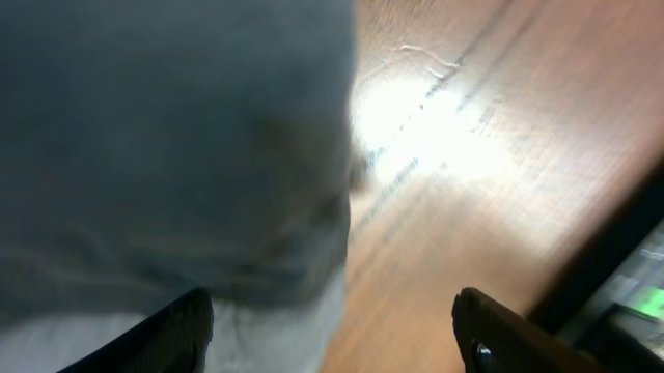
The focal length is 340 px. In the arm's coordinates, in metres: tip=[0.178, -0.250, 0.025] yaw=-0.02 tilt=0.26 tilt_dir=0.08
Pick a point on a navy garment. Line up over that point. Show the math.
Navy garment: at (173, 112)
Going straight down, the gripper lands at: (307, 237)
Error right in the picture ≈ -0.038 m
Error up in the picture ≈ 0.048 m
Picture right, in the arm's axes = (cos(yaw), sin(yaw)) = (cos(-0.02), sin(-0.02)) = (1.000, -0.020)
Picture up, in the arm's axes = (-sin(yaw), cos(yaw)) = (0.020, 1.000)
Move = error right × picture right + error up × picture up = -0.038 × (1.000, -0.020) + 0.048 × (0.020, 1.000) = (-0.037, 0.049) m
Goal = tip + move = (0.178, -0.250) + (-0.037, 0.049) = (0.141, -0.201) m
Length of the move = √((-0.037)² + 0.049²) = 0.061 m
Lined up before the move (within 0.02 m)? 0.061 ≥ 0.02, so no
